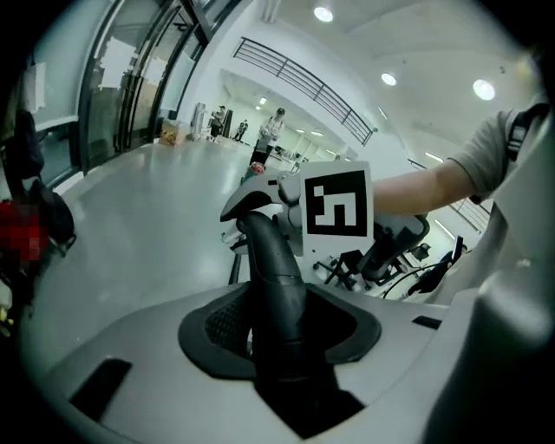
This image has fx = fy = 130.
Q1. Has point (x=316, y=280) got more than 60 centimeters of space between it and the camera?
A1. yes

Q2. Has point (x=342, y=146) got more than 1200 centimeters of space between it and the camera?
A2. no

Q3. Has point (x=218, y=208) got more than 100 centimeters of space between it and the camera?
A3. yes

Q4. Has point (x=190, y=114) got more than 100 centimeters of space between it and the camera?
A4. yes

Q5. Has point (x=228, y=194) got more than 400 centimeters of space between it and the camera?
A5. no

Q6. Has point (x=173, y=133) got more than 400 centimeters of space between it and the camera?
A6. no

